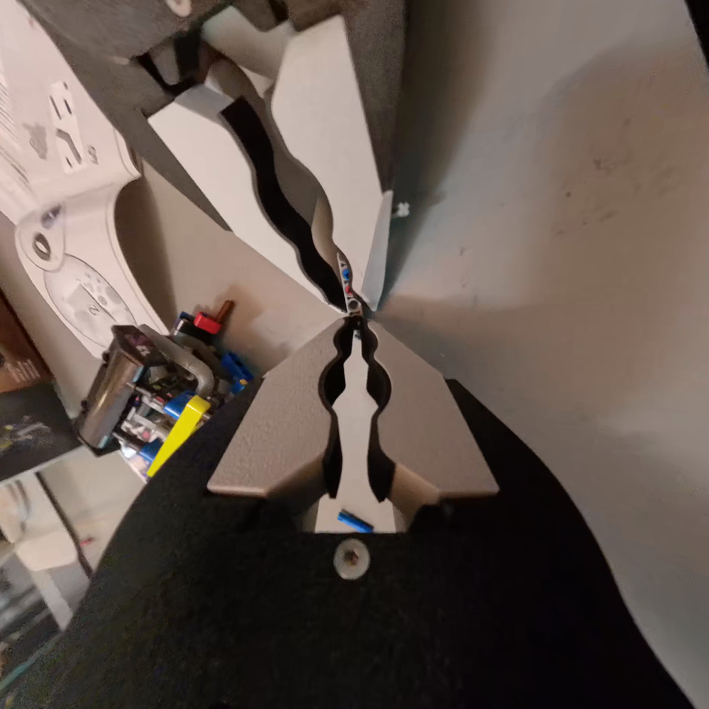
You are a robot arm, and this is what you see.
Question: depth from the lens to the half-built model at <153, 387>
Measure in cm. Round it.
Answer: 14 cm.

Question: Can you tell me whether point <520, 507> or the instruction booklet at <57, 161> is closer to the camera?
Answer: Point <520, 507>.

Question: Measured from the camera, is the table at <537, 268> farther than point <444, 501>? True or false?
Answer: True.

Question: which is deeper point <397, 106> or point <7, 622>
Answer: Point <7, 622>.

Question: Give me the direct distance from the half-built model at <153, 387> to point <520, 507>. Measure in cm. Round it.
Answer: 15 cm.

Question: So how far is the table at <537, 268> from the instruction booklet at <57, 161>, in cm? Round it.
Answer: 31 cm.

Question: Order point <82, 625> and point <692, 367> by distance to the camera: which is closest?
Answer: Point <82, 625>.

